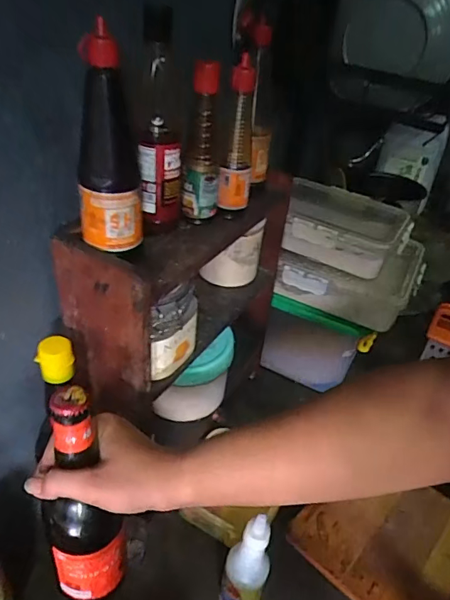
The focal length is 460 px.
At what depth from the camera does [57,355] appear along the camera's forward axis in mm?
448

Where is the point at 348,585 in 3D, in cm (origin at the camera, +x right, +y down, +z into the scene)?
(15.4, 35.4, 57.4)

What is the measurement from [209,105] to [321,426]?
1.042 feet

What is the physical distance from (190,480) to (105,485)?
0.067m

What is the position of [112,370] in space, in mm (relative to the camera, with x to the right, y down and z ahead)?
(-118, 75, 487)

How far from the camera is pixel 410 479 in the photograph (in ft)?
1.171

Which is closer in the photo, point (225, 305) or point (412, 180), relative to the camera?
point (225, 305)

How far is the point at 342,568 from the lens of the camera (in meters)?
0.585

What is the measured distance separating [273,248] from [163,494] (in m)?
0.406

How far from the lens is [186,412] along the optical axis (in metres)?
0.612

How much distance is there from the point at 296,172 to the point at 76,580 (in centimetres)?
90.3

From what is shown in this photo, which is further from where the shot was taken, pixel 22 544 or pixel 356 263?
pixel 356 263

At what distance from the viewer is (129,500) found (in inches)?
14.53

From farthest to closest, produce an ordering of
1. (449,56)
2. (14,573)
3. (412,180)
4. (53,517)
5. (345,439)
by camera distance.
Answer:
1. (412,180)
2. (449,56)
3. (14,573)
4. (53,517)
5. (345,439)

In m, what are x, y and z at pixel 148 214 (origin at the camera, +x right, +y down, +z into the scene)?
(-0.080, -0.089, 0.482)

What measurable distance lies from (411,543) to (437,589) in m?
0.058

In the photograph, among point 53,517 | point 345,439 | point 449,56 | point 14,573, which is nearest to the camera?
point 345,439

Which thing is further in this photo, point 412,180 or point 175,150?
point 412,180

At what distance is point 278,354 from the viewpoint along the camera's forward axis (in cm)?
81.8

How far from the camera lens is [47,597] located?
1.744 feet

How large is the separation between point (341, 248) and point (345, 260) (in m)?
0.022

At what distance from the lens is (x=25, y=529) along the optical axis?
1.749ft

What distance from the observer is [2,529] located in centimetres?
52.1
